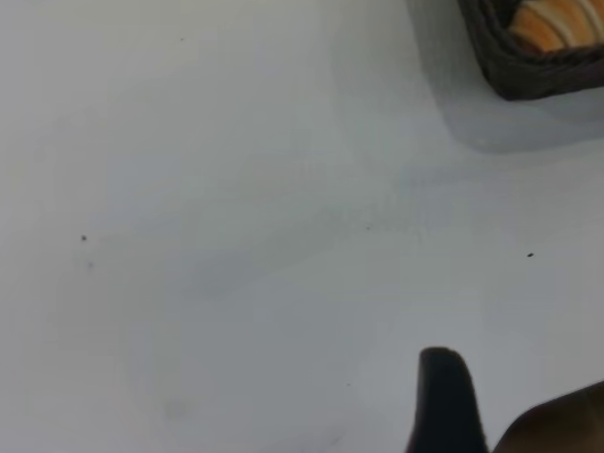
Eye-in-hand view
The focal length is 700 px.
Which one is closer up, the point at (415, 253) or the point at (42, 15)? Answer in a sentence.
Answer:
Measured from the camera, the closer of the point at (415, 253) and the point at (42, 15) is the point at (415, 253).
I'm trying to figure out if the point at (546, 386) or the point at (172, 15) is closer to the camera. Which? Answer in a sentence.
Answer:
Measured from the camera, the closer of the point at (546, 386) and the point at (172, 15) is the point at (546, 386).
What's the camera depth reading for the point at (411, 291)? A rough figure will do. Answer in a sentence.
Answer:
From the lens, the point at (411, 291) is about 18 inches away.
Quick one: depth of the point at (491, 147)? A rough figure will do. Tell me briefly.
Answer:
The point at (491, 147) sits 19 inches from the camera.
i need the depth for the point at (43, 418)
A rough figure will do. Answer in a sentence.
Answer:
The point at (43, 418) lies at roughly 17 inches from the camera.
